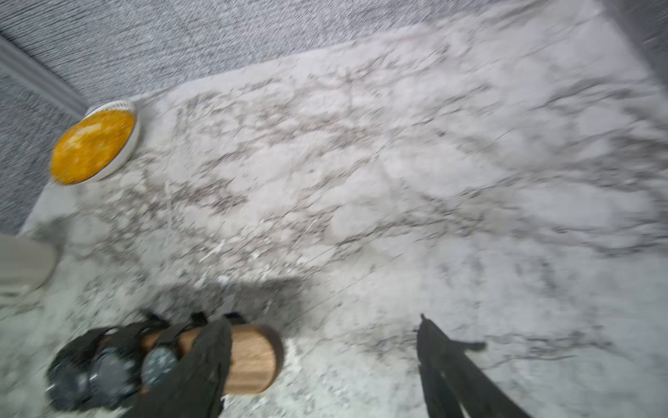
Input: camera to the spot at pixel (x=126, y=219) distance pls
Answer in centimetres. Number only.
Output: 44
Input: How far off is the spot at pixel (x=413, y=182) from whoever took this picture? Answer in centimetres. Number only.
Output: 33
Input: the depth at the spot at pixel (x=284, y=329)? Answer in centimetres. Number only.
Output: 29
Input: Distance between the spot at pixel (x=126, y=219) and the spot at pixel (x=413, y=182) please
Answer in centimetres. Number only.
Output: 51
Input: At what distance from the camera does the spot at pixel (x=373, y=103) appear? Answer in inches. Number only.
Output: 16
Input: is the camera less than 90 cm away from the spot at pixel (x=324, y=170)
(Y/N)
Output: Y
